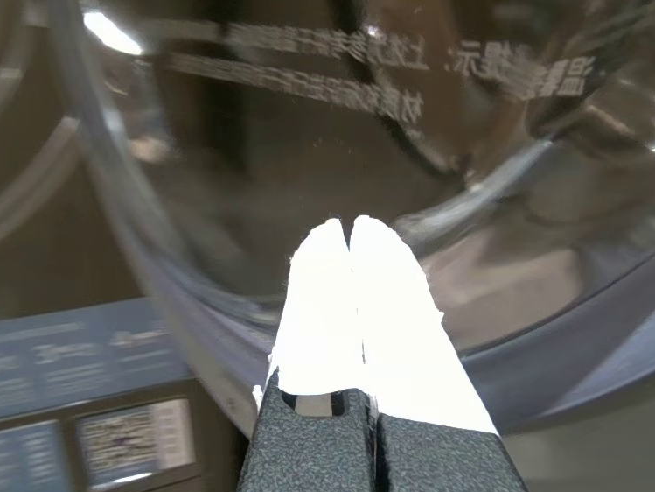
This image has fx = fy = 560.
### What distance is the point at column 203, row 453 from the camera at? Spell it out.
five hundred ninety millimetres

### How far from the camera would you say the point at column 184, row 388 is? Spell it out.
five hundred forty-nine millimetres

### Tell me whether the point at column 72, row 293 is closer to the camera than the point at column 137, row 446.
yep

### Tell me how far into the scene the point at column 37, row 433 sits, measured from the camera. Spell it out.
five hundred six millimetres

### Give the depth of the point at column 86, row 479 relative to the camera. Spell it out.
five hundred forty-five millimetres

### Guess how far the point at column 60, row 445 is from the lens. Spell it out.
five hundred twenty millimetres

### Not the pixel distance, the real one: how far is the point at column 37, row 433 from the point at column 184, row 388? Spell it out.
one hundred thirty-nine millimetres

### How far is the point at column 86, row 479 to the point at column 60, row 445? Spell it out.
fifty-one millimetres

